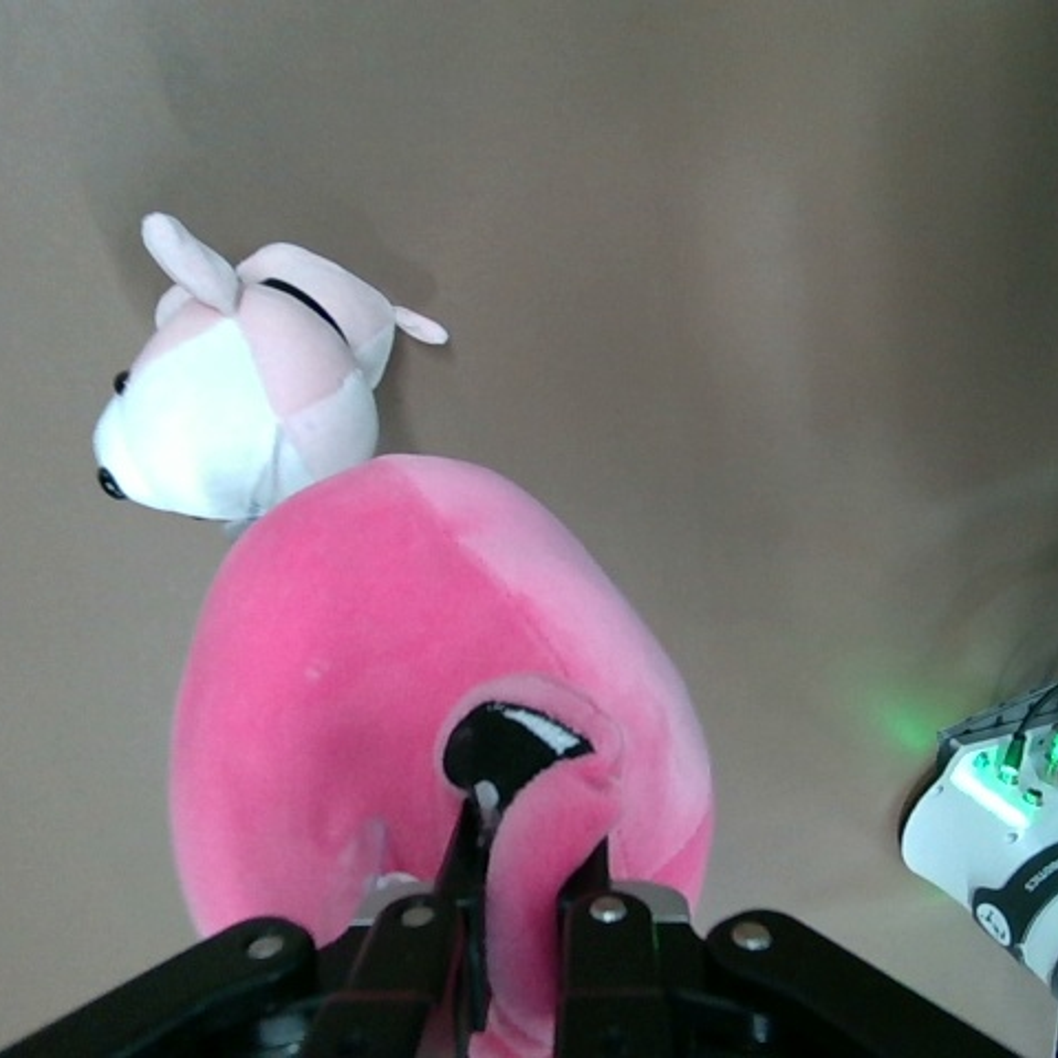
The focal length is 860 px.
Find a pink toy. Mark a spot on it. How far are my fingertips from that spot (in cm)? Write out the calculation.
Where the fingertips would meet: pixel (533, 842), depth ≈ 16.4 cm
Pink toy: pixel (411, 594), depth ≈ 17.3 cm
Forward = object depth - fingertip depth = 17.3 - 16.4 = 0.9 cm
Right of the fingertips ≈ -2.5 cm
Down from the fingertips ≈ -4.7 cm
Distance = √(forward² + right² + down²) = √(0.9² + (-2.5)² + (-4.7)²) = 5.4 cm
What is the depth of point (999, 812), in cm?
76.8
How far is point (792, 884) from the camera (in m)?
0.812
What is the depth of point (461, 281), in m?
0.501
